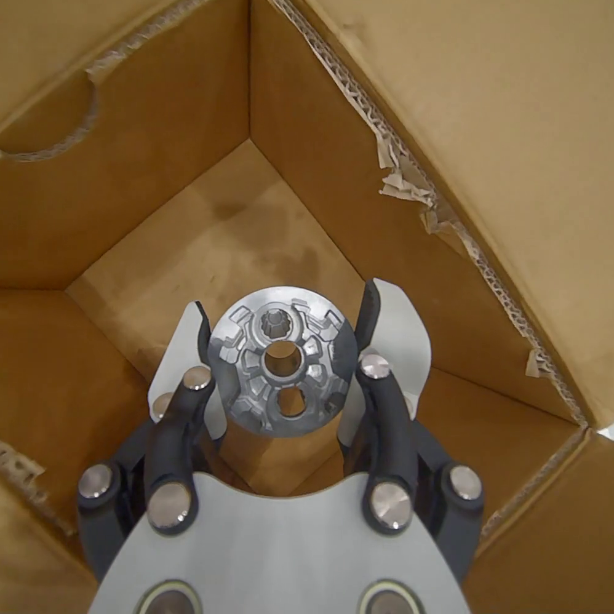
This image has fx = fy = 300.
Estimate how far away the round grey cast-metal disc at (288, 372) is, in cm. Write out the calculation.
Actual size ≈ 6.0 cm
Edge pixels: (262, 289), (308, 432)
Size in the image = √((308 - 262)² + (432 - 289)²) = 150 px
Distance = focal length · actual size / size in the image = 300 · 6.0 / 150 = 12.0 cm
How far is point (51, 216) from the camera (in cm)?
16.9
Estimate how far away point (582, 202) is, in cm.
13.9
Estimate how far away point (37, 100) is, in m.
0.108
